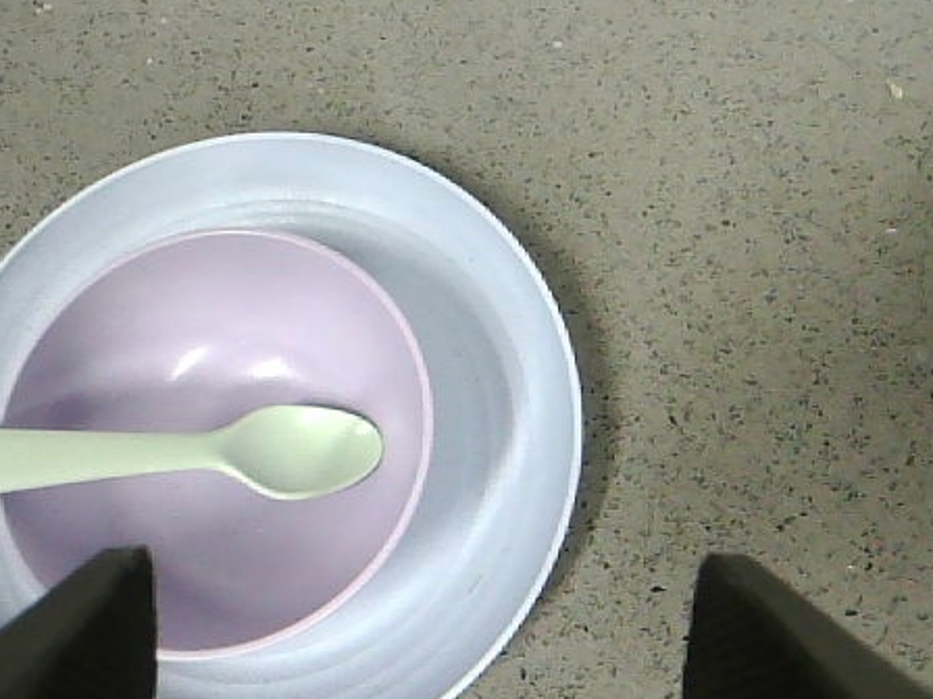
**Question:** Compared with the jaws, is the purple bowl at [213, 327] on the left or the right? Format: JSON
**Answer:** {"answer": "left"}

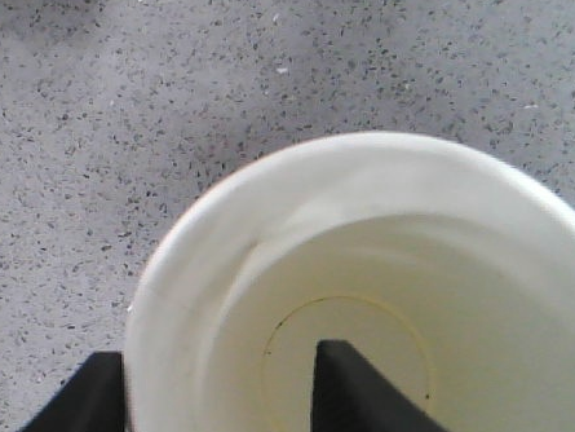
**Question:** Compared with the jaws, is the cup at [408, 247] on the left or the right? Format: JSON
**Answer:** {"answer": "right"}

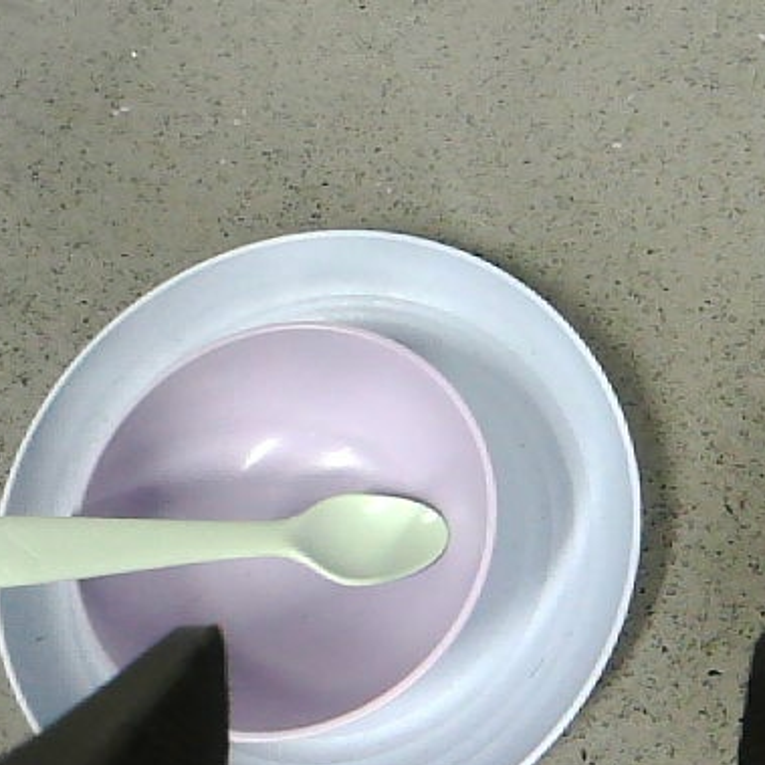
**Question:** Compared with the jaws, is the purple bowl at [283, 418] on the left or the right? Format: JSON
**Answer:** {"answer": "left"}

